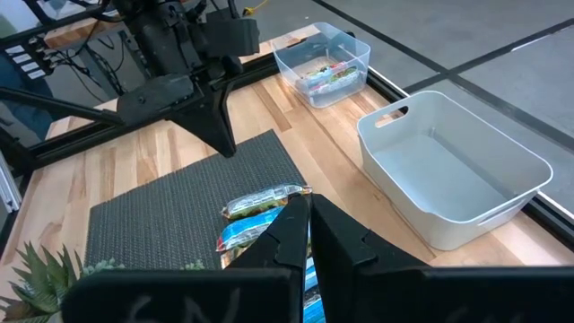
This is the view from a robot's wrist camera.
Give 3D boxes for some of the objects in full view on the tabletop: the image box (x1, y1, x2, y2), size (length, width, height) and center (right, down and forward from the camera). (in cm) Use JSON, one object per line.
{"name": "gray plastic bin", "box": [358, 92, 552, 250], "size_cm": [25.4, 15.0, 7.8], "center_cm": [18.6, -1.0, 40.6]}

